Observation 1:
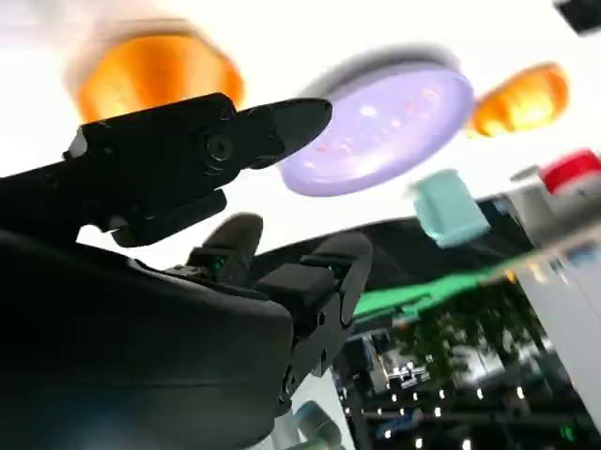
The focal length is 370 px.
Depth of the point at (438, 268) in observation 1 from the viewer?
Roughly 1.01 m.
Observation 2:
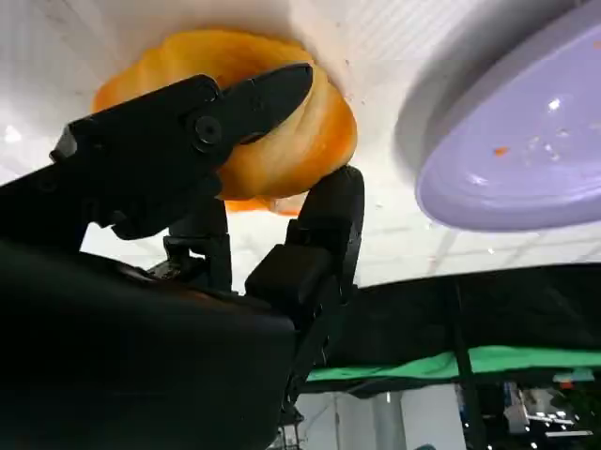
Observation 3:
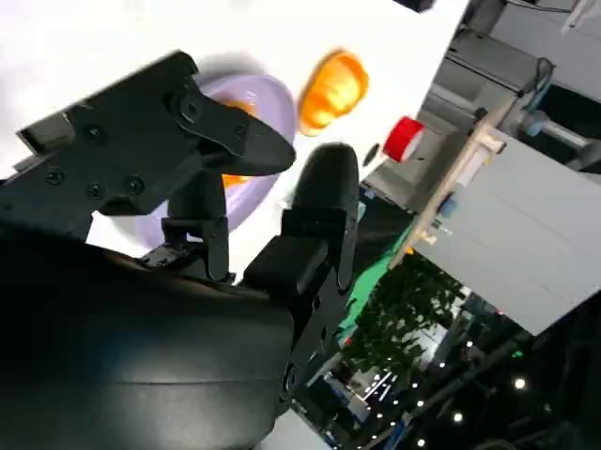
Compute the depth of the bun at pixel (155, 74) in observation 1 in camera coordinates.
That's 0.21 m.
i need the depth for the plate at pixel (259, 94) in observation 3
Looks like 0.34 m.
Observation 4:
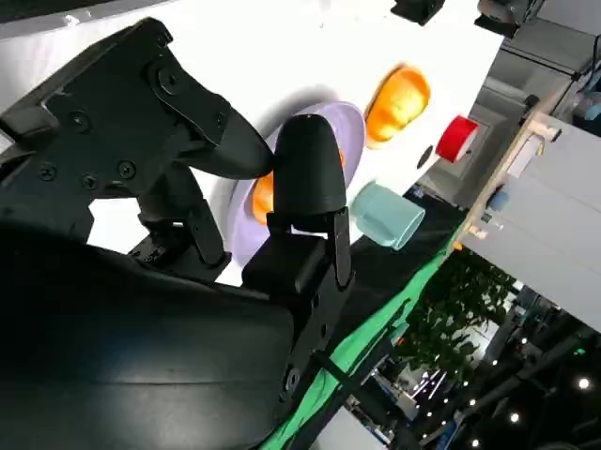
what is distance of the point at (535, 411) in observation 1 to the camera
I'd estimate 3.88 m.
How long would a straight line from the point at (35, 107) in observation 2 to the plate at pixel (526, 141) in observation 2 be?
I get 0.24 m.
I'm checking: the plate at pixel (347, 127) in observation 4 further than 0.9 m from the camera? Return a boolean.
False
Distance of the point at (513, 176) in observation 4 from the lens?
The depth is 2.04 m.
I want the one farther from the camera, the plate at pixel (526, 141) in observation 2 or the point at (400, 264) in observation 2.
It's the point at (400, 264) in observation 2.
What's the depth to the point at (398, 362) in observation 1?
Around 4.18 m.
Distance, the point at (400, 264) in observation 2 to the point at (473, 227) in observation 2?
Looks like 0.17 m.
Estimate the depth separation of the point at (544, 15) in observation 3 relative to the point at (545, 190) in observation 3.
The point at (544, 15) in observation 3 is farther by 0.40 m.
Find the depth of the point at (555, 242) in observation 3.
The camera is 2.13 m from the point at (555, 242) in observation 3.
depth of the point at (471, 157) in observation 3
I'd estimate 2.01 m.
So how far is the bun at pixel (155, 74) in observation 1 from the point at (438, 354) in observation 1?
4.33 m or so.
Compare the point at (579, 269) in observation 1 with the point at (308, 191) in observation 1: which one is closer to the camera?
It's the point at (308, 191) in observation 1.
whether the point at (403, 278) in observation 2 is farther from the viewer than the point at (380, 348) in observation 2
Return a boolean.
False
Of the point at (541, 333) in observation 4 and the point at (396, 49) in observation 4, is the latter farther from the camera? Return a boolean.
False
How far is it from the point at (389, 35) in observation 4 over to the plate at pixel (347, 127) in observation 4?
They're about 0.10 m apart.
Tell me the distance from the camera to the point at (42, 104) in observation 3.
Roughly 0.21 m.
